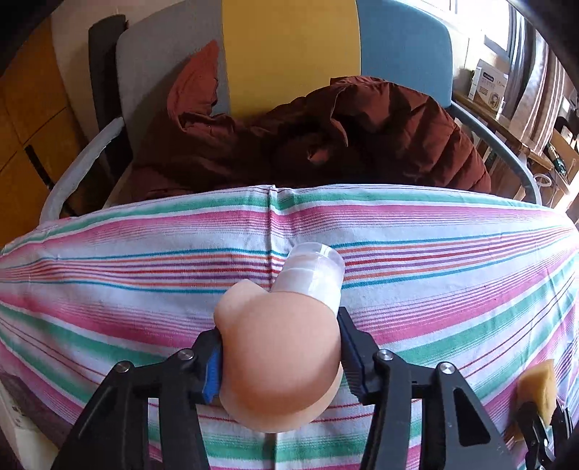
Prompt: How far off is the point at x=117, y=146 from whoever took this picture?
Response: approx. 560 mm

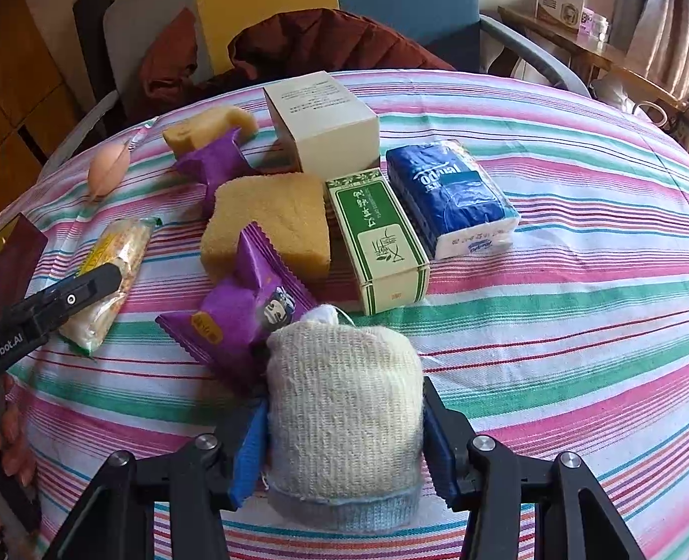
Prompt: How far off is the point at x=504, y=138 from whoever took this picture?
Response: approx. 215 mm

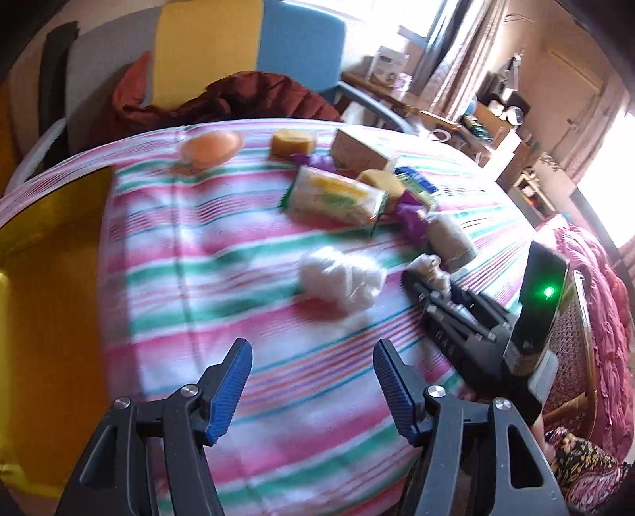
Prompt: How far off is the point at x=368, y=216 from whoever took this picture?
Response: approx. 246 mm

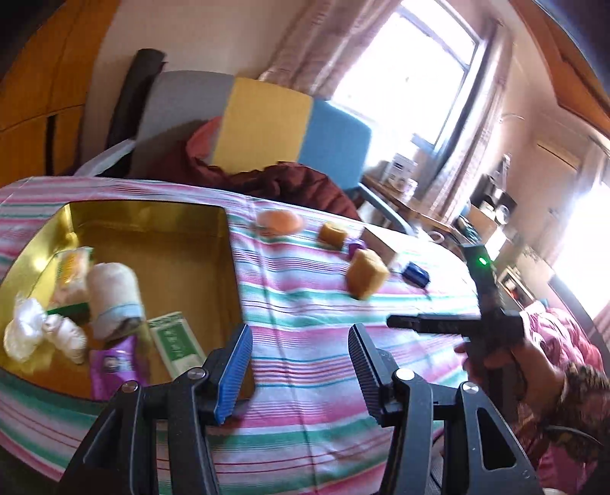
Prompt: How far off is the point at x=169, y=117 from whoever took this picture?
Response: approx. 734 mm

